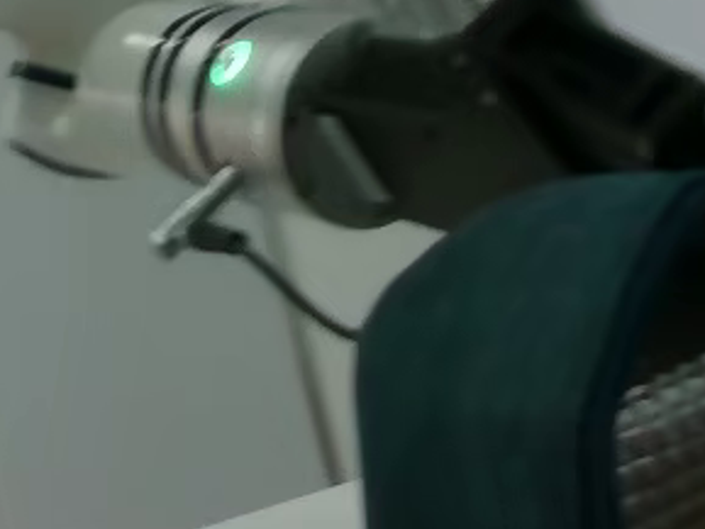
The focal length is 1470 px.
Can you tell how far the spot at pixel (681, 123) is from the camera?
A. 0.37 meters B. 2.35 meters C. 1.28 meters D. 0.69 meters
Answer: A
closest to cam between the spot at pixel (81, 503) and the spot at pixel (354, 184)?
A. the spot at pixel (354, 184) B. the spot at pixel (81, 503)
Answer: A
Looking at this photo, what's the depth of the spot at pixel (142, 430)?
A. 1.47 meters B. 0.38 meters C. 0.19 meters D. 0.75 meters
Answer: A
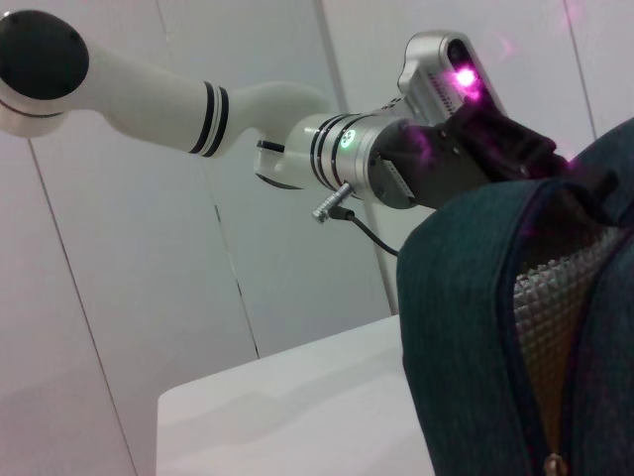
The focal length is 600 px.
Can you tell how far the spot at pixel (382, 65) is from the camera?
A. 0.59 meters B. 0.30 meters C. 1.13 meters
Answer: C
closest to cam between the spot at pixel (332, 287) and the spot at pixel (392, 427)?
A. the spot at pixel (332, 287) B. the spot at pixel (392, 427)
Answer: B
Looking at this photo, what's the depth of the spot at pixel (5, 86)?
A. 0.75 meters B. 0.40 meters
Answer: B
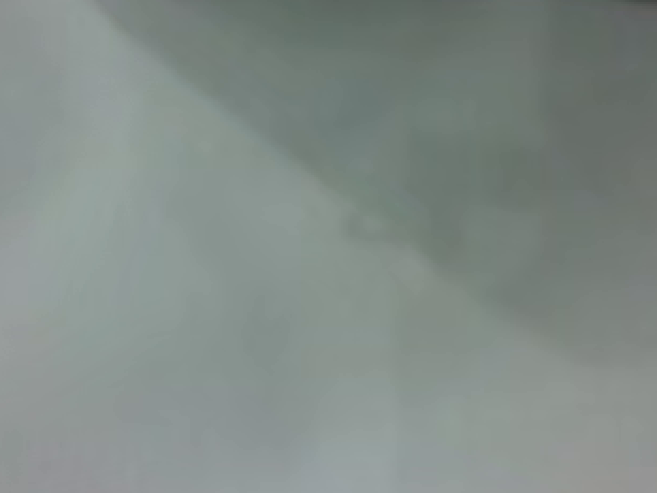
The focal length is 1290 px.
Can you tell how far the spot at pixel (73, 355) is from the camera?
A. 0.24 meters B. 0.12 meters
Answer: A
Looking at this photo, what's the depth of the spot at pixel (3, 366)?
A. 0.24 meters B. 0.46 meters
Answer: A
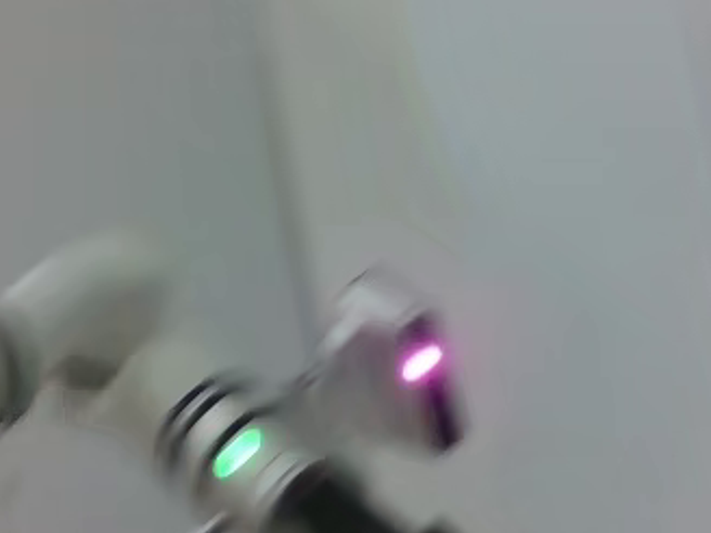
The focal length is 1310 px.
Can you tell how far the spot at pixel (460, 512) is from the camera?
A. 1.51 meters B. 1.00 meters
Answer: B
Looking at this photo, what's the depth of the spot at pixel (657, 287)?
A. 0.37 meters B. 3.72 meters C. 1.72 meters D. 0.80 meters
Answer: D
